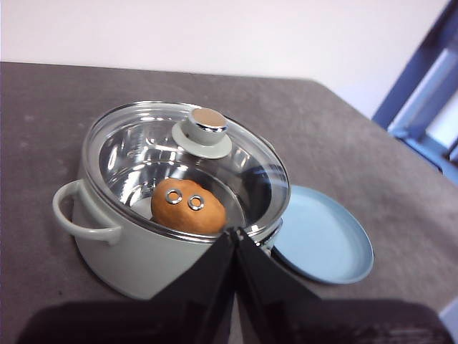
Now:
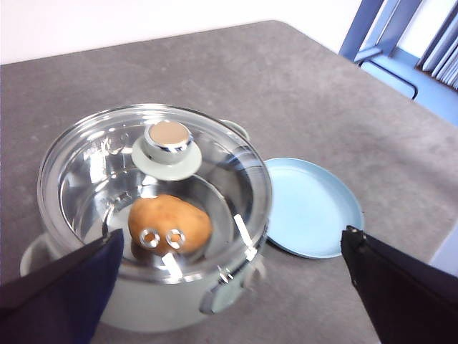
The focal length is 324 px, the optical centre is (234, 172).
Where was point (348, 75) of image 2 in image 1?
[375, 136]
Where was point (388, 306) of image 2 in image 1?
on the gripper
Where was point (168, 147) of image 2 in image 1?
[205, 127]
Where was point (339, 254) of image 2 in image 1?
[345, 282]
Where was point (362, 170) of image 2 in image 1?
[378, 217]
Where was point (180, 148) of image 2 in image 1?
[216, 130]
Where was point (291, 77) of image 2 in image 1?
[320, 126]
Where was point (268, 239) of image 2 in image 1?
[275, 252]
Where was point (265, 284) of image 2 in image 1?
hidden
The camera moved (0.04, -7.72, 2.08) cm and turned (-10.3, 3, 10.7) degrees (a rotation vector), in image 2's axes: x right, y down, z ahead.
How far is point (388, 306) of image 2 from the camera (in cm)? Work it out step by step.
Match in image 1: it moves with the camera, so can't triangulate
Depth by eye ≈ 10.2 cm
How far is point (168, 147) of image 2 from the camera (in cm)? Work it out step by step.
Match in image 1: (205, 127)
Lens distortion: small
Without the rotation = (205, 127) rotated by (10.3, -3, -10.7) degrees = (172, 73)
Disparity in y = 73 - 147 = -74 px
Pixels from centre = 73 - 172 = -99 px
Depth = (focal length · move down - pixels from centre · move ahead) / disparity = (324 · (-7.72) - (-99) · 2.08) / (-74) = (-2501.28 - (-205.92)) / (-74) = -2295.36 / (-74) = 31.0 cm
